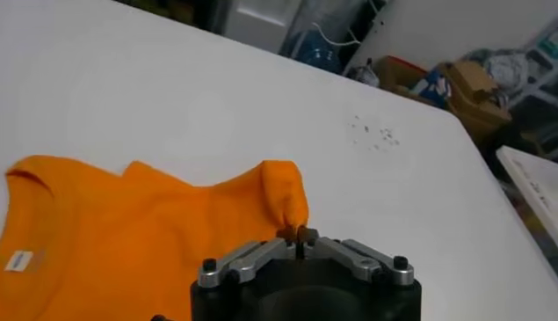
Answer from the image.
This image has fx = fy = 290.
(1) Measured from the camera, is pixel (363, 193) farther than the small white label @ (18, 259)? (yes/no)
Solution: Yes
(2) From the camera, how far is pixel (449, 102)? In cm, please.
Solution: 185.0 cm
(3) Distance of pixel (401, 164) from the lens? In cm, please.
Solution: 52.5 cm
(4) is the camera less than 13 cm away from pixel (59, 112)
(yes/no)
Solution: No
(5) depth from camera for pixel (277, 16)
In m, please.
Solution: 1.378 m
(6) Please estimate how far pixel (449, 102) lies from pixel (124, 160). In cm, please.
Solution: 201.7 cm
